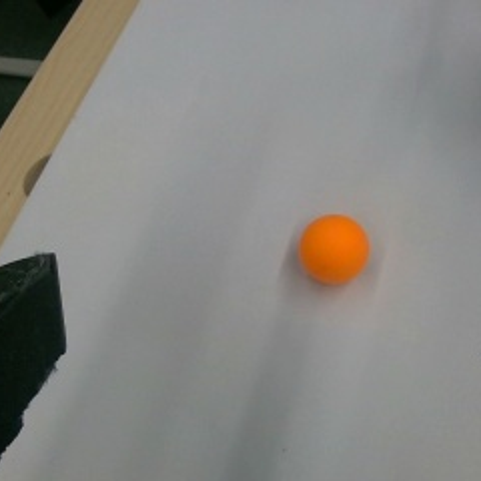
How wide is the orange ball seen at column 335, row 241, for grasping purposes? About 3.8 centimetres
